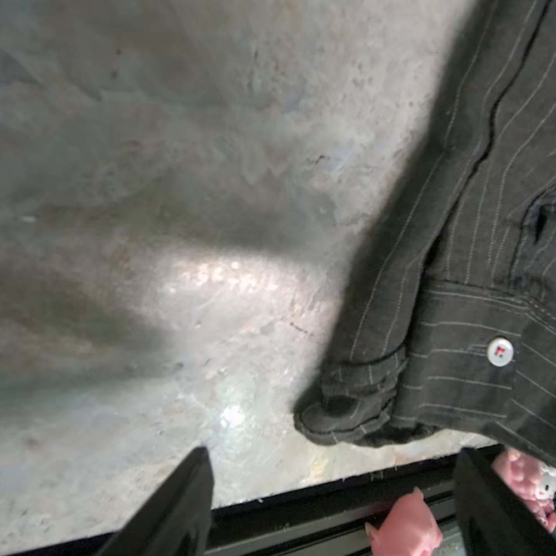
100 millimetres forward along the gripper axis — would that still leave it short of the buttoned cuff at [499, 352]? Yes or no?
No
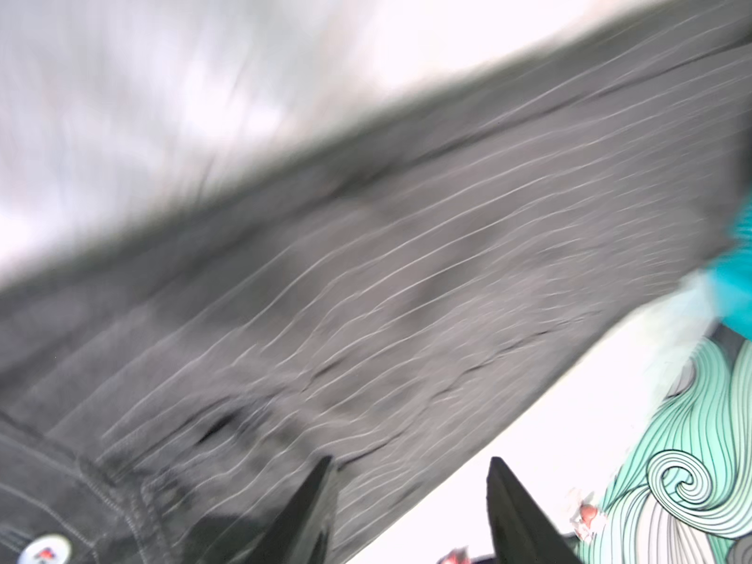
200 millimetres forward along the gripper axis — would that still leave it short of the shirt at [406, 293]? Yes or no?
No
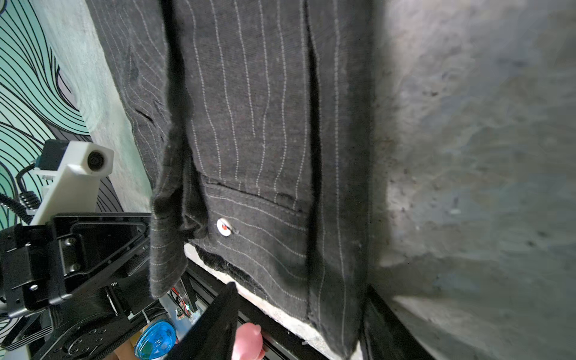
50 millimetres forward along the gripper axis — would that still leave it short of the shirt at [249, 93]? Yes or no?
No
